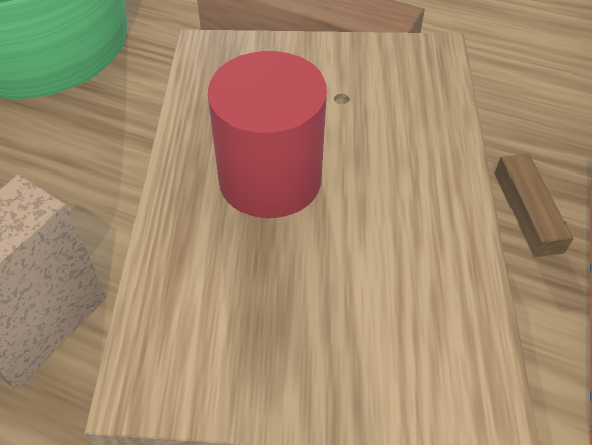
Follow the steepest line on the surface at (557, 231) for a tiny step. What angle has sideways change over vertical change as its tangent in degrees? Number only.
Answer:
90
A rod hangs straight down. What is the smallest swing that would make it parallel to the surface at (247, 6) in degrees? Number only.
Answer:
0
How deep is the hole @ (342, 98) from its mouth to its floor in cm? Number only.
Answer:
0.3
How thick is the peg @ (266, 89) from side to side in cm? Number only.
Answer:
4.4
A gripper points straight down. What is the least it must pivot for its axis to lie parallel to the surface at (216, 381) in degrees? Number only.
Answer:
90
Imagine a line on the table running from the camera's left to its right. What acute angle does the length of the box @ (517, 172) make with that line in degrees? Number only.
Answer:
81
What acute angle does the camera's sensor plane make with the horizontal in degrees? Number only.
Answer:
36
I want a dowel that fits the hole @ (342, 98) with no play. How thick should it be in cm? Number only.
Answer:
0.8
